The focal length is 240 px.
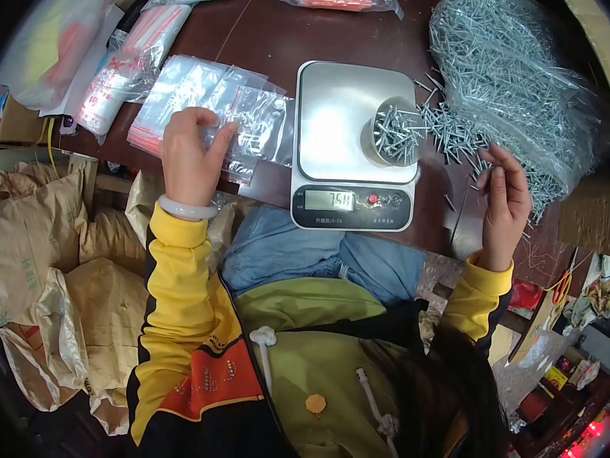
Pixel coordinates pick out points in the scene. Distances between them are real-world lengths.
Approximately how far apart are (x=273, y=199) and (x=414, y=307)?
0.29 m

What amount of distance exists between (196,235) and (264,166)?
4.57 inches

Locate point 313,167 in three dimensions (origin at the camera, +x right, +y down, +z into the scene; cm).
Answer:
(0.9, -6.5, 24.5)

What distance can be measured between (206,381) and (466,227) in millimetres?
388

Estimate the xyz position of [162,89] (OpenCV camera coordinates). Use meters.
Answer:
(-0.204, -0.193, 0.242)

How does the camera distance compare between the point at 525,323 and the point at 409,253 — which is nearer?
the point at 409,253

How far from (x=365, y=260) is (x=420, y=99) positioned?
10.37 inches

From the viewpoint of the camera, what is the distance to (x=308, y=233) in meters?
0.34

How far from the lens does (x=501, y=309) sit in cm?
21.3

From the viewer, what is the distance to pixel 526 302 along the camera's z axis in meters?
0.56

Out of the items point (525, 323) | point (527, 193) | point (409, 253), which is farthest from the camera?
point (525, 323)

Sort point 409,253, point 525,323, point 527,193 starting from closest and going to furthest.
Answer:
point 527,193 → point 409,253 → point 525,323

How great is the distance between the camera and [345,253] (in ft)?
1.28

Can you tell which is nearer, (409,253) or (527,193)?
(527,193)

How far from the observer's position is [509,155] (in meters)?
0.17

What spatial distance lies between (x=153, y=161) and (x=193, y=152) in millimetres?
132

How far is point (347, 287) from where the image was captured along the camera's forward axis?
32.7 cm

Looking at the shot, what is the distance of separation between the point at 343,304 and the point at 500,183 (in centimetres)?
24.4

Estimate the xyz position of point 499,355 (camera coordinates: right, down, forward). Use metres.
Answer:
(1.470, 0.988, 1.125)

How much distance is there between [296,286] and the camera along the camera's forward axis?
309 millimetres

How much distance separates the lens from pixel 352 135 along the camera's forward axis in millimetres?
237

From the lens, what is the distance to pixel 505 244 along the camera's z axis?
18.3 centimetres
